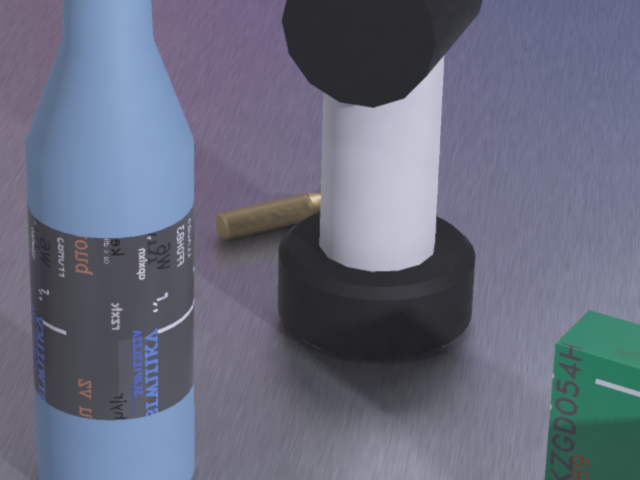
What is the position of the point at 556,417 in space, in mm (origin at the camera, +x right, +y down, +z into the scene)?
(86, 64, 875)

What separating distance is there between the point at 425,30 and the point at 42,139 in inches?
6.59

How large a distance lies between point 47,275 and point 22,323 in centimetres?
16.3

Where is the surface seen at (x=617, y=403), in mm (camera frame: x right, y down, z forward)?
(106, 58, 859)

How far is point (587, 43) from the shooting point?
1304mm

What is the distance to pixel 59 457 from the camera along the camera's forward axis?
0.896 m

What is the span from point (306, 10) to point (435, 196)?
10.5 centimetres

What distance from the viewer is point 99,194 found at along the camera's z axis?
83.8 centimetres

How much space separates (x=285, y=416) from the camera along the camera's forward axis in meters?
0.961

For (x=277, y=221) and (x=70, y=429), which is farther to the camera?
(x=277, y=221)

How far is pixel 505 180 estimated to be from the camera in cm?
115.4

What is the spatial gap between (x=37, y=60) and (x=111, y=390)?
0.426 m

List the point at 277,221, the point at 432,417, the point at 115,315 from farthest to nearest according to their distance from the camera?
the point at 277,221, the point at 432,417, the point at 115,315

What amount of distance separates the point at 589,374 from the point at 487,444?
0.317 feet

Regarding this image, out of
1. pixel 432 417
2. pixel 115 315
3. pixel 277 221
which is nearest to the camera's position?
pixel 115 315

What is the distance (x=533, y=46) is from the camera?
51.13 inches

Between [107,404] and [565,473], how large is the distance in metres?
0.169

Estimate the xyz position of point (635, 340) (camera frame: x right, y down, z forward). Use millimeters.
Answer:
(113, 36, 864)

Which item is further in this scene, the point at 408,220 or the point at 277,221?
the point at 277,221

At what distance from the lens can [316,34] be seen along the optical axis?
0.945m

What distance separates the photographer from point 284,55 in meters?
1.280

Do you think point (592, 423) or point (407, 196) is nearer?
point (592, 423)

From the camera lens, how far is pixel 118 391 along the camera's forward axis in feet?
2.871
